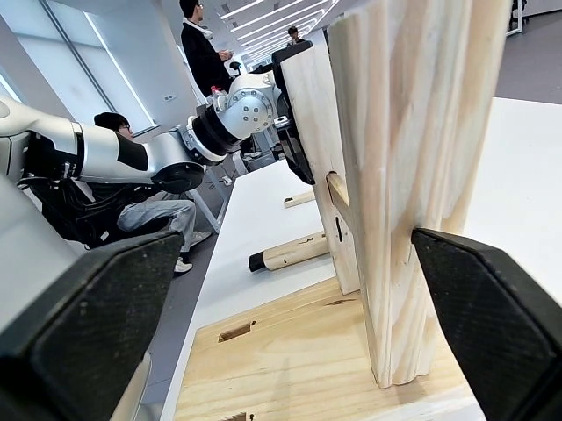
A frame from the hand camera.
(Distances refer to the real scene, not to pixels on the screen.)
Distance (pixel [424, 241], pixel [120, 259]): 8.8 cm.
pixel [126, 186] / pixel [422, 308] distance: 37.4 cm.
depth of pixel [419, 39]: 7.6 cm.
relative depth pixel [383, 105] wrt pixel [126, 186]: -27.3 cm.
